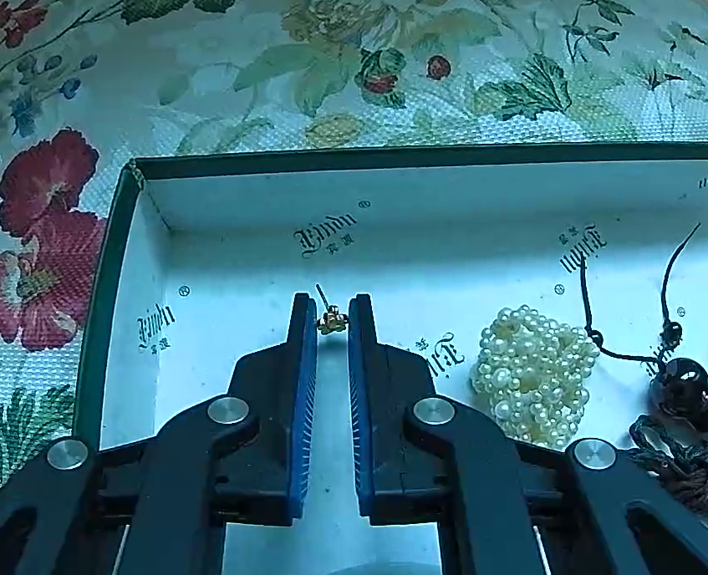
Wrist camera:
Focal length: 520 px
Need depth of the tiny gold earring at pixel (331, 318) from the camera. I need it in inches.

5.4 inches

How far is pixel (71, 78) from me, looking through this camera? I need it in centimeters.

19.6 centimeters

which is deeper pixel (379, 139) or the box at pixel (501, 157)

pixel (379, 139)

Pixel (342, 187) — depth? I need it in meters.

0.129 meters

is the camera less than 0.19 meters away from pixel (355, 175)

yes

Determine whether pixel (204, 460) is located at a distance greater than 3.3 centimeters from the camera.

yes

